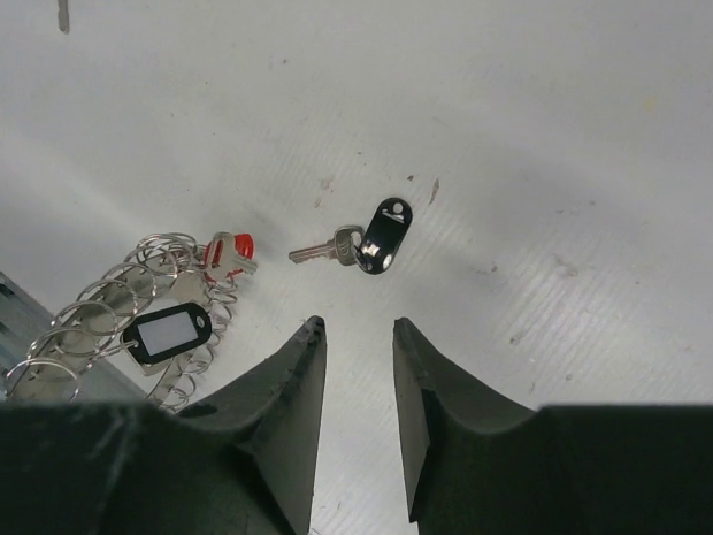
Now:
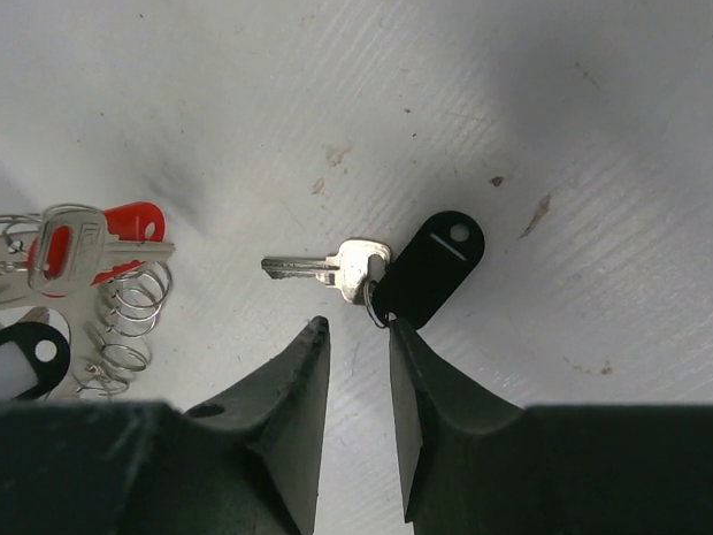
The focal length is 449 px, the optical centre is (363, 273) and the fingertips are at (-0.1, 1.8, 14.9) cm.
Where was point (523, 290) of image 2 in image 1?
[437, 233]
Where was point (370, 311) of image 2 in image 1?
[358, 263]
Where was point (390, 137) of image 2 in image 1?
[353, 168]
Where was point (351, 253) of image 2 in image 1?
[340, 235]
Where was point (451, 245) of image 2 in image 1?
[394, 216]
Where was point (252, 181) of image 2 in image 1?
[280, 207]
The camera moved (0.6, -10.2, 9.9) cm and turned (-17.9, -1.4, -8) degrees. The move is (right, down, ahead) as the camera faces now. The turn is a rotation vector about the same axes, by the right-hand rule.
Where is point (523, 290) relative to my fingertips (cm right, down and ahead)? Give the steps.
In image 1: (437, 233)
Lens distortion: small
Corrected for the turn = (437, 233) rotated by (17.9, 1.4, 8) degrees = (470, 95)
Parallax in y = 95 − 290 = -195 px
Pixels from centre = 95 − 273 = -178 px
Depth = (focal length × move down − pixels from centre × move ahead) ÷ parallax = (449 × (-10.2) − (-178) × 9.9) ÷ (-195) = (-4579.8 − (-1762.2)) ÷ (-195) = -2817.6 ÷ (-195) = 14.4 cm
Right of the camera = (x − centre x) × depth ÷ focal length = (523 − 363) × 14.4 ÷ 449 = 5.1 cm
Down from the camera = (y − centre y) × depth ÷ focal length = (290 − 273) × 14.4 ÷ 449 = 0.5 cm
Offset = (right, down, depth) − fingertips = (5.1, 0.5, 14.4) − (-0.1, 1.8, 14.9) = (5.2, -1.3, -0.5) cm
Between the fingers? no
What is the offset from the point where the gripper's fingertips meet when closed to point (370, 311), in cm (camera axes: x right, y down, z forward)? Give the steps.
In image 1: (358, 263)
Lens distortion: small
Corrected for the turn = (358, 263) rotated by (17.9, 1.4, 8) degrees = (381, 117)
Parallax in y = 117 − 311 = -194 px
Pixels from centre = 117 − 273 = -156 px
Depth = (focal length × move down − pixels from centre × move ahead) ÷ parallax = (449 × (-10.2) − (-156) × 9.9) ÷ (-194) = (-4579.8 − (-1544.4)) ÷ (-194) = -3035.4 ÷ (-194) = 15.6 cm
Right of the camera = (x − centre x) × depth ÷ focal length = (370 − 363) × 15.6 ÷ 449 = 0.2 cm
Down from the camera = (y − centre y) × depth ÷ focal length = (311 − 273) × 15.6 ÷ 449 = 1.3 cm
Offset = (right, down, depth) − fingertips = (0.2, 1.3, 15.6) − (-0.1, 1.8, 14.9) = (0.3, -0.5, 0.7) cm
Between the fingers? maybe
